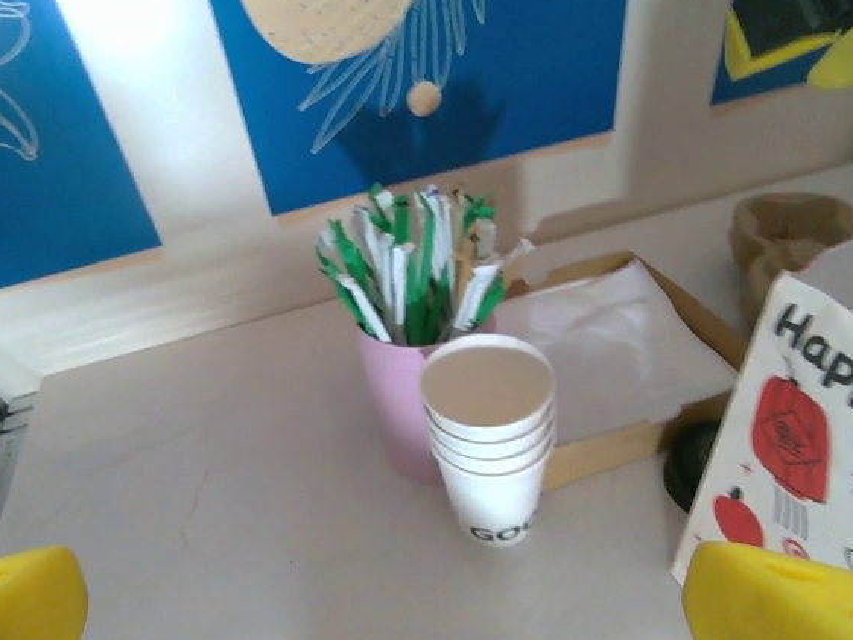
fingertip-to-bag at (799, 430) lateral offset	8 inches right
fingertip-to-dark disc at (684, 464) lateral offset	9 inches right
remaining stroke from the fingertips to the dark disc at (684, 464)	12 inches
